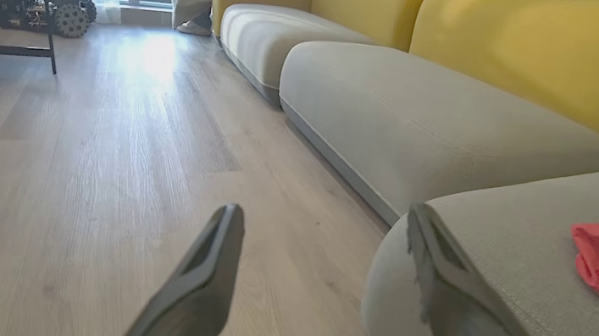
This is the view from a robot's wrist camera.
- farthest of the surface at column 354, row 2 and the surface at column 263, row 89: The surface at column 354, row 2.
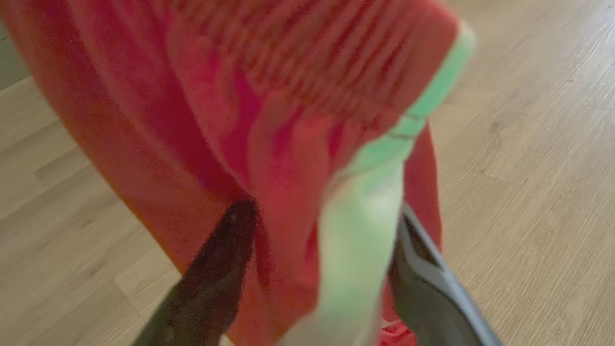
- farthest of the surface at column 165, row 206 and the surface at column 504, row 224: The surface at column 504, row 224.
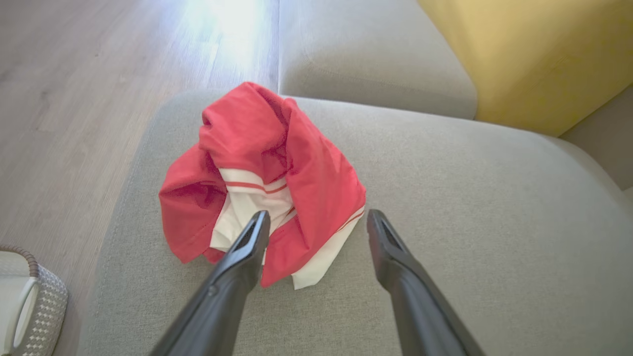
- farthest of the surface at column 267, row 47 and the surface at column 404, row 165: The surface at column 267, row 47.
